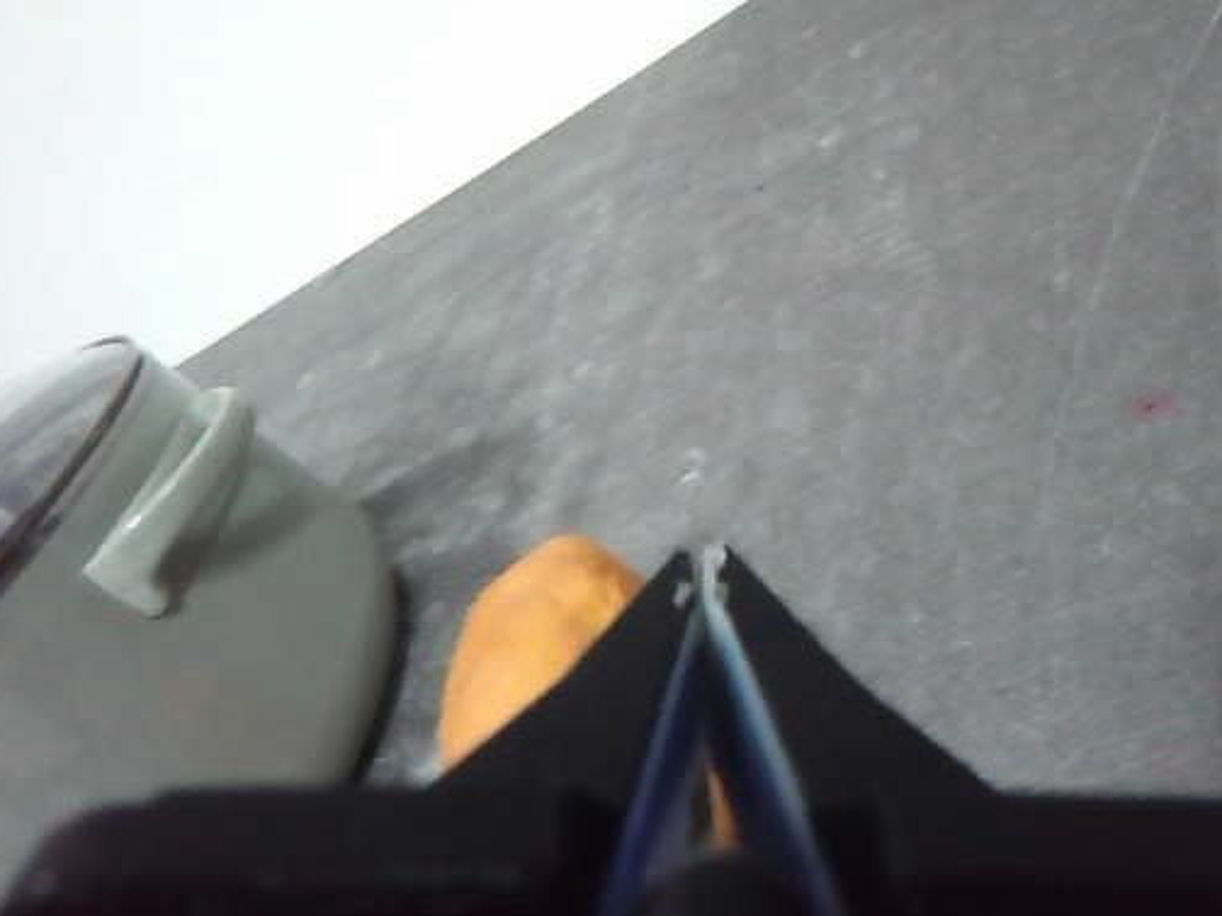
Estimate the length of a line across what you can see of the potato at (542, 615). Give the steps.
Physical span ≈ 5.9 cm
Opposite edges: (441, 717), (606, 552)
Apparent span = √((606 - 441)² + (717 - 552)²) = 233 px
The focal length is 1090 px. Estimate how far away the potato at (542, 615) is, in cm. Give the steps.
Distance = focal length · physical span / apparent span = 1090 · 5.9 / 233 = 27.6 cm
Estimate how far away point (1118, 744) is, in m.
0.224
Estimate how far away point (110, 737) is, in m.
0.298
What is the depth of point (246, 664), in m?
0.329
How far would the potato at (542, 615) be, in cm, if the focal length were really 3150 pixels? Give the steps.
Distance = focal length · physical span / apparent span = 3150 · 5.9 / 233 = 79.8 cm
